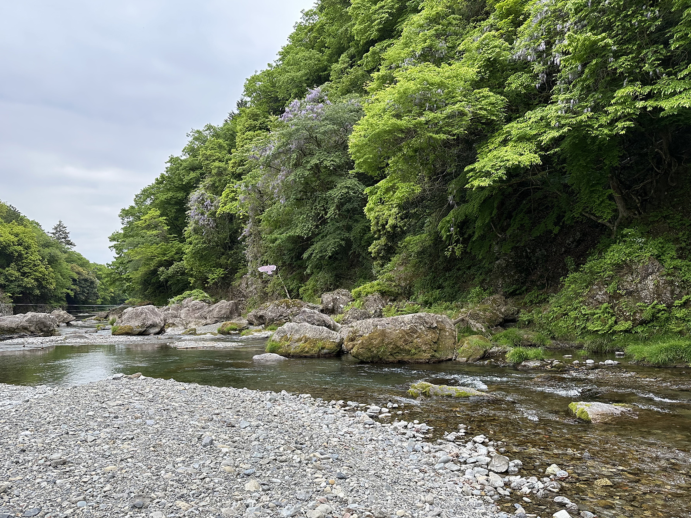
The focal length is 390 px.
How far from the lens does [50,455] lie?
4.46 m

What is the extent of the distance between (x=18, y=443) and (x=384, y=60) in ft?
69.7

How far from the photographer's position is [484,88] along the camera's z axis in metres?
12.8

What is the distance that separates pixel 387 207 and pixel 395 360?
32.8 ft

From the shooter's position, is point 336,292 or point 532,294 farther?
point 336,292

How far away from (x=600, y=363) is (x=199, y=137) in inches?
1729

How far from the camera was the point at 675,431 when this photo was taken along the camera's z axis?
541 centimetres

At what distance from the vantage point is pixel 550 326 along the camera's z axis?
12364 mm

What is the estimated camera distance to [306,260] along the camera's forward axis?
2919 centimetres

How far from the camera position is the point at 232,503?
3566 mm

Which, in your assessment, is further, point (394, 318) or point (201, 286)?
point (201, 286)

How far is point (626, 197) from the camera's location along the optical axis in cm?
1304

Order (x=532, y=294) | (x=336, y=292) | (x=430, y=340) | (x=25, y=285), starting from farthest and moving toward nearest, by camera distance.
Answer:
1. (x=25, y=285)
2. (x=336, y=292)
3. (x=532, y=294)
4. (x=430, y=340)

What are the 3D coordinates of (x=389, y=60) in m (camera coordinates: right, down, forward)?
(1.98, -9.07, 18.12)

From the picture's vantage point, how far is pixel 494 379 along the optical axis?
8.81m

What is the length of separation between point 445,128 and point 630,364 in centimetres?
846

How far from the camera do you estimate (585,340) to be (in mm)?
11308

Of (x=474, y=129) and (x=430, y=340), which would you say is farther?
(x=474, y=129)

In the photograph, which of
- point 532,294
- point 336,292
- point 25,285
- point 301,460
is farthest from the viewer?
point 25,285

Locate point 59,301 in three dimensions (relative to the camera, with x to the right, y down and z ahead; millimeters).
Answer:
(-47335, 7000, 63303)

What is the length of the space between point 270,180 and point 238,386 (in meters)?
21.1

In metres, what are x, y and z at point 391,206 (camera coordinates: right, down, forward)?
(2.29, -2.60, 19.60)

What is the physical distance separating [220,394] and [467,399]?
4.73 m
